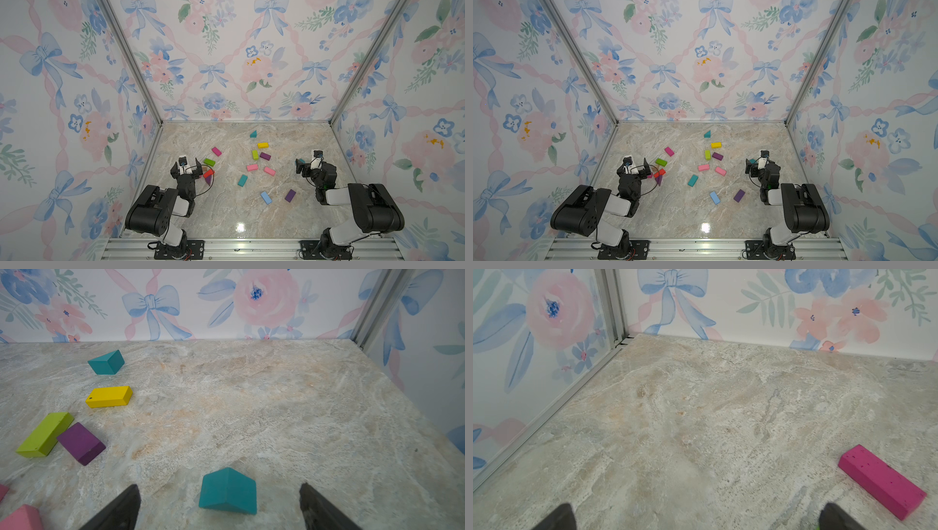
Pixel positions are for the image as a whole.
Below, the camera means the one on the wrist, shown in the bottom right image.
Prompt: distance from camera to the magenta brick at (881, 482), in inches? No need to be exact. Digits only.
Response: 9

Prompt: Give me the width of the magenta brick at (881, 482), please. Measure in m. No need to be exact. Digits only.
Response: 0.03

